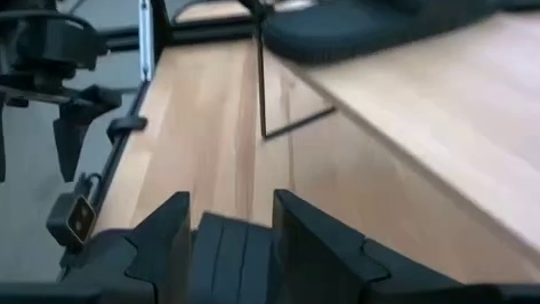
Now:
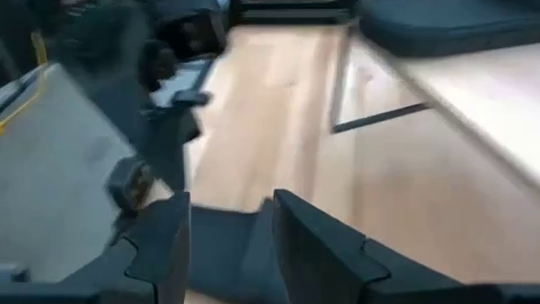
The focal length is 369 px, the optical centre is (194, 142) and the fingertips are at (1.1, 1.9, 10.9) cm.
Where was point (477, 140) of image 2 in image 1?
[376, 135]
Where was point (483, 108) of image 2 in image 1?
[382, 107]
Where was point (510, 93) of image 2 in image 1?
[398, 89]
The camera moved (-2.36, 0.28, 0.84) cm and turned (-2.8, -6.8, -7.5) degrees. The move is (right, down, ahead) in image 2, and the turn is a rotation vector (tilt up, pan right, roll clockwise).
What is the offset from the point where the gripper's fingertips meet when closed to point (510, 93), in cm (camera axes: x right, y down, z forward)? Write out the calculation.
Match in image 1: (398, 89)
Lens distortion: small
Without the rotation = (398, 89) rotated by (2.8, 6.8, 7.5) degrees = (468, 98)
Parallax in x = 468 - 510 = -42 px
Pixels from centre = 468 - 194 = 274 px
Depth = (focal length * move right - pixels from centre * move ahead) / parallax = (369 * (-2.36) - 274 * 0.84) / (-42) = (-870.84 - 230.16) / (-42) = -1101 / (-42) = 26.2 cm
Right of the camera ~ 22.8 cm
Down from the camera ~ -3.6 cm
Offset = (right, down, depth) - fingertips = (22.8, -3.6, 26.2) - (1.1, 1.9, 10.9) = (21.7, -5.5, 15.3) cm
Between the fingers? no
